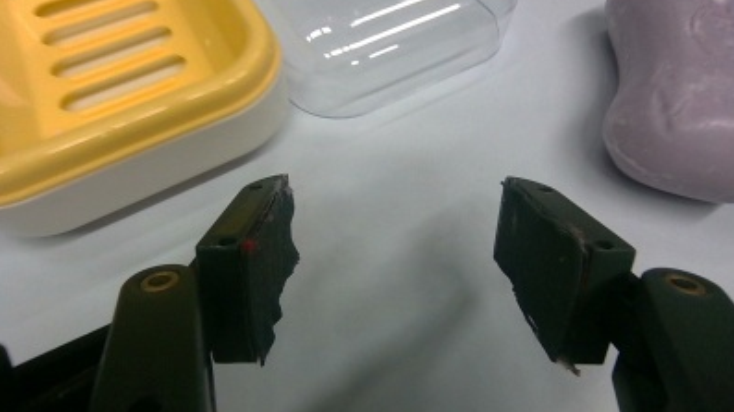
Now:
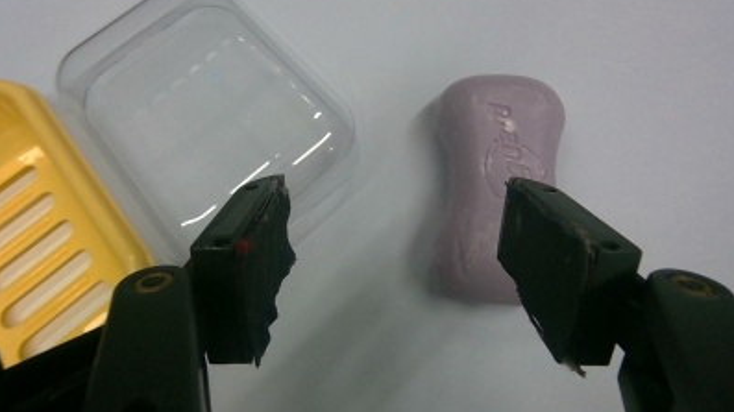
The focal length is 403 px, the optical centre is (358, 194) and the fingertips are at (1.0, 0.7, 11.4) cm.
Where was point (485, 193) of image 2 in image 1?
[693, 51]
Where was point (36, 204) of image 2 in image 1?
[137, 6]
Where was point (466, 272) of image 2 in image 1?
[671, 126]
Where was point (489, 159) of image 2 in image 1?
[696, 22]
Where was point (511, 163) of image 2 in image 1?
[724, 30]
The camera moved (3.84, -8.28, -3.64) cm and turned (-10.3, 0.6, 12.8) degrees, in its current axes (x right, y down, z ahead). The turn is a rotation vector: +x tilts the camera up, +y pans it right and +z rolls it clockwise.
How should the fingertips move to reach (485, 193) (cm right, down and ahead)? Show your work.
Match in image 1: (693, 51)
Lens distortion: small
Without the rotation = (693, 51) rotated by (10.3, -0.6, -12.8) degrees = (668, -115)
Disparity in y = -115 - 193 = -308 px
Pixels from centre = -115 - 194 = -309 px
Depth = (focal length × move down - pixels from centre × move ahead) / disparity = (403 × (-8.28) - (-309) × (-3.64)) / (-308) = (-3336.84 - 1124.76) / (-308) = -4461.6 / (-308) = 14.5 cm
Right of the camera = (x - centre x) × depth / focal length = (485 - 358) × 14.5 / 403 = 4.6 cm
Down from the camera = (y - centre y) × depth / focal length = (193 - 194) × 14.5 / 403 = 0.0 cm
From the fingertips = (right, down, depth) - fingertips = (4.6, 0.0, 14.5) - (1.0, 0.7, 11.4) = (3.6, -0.7, 3.1) cm
Between the fingers? no
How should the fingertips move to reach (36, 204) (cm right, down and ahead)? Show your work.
Match in image 1: (137, 6)
Lens distortion: small
Without the rotation = (137, 6) rotated by (10.3, -0.6, -12.8) degrees = (61, -29)
Disparity in y = -29 - 204 = -233 px
Pixels from centre = -29 - 194 = -223 px
Depth = (focal length × move down - pixels from centre × move ahead) / disparity = (403 × (-8.28) - (-223) × (-3.64)) / (-233) = (-3336.84 - 811.72) / (-233) = -4148.56 / (-233) = 17.8 cm
Right of the camera ≈ -14.4 cm
Down from the camera ≈ 0.4 cm
From the fingertips = (right, down, depth) - fingertips = (-14.4, 0.4, 17.8) - (1.0, 0.7, 11.4) = (-15.4, -0.3, 6.4) cm
Between the fingers? no
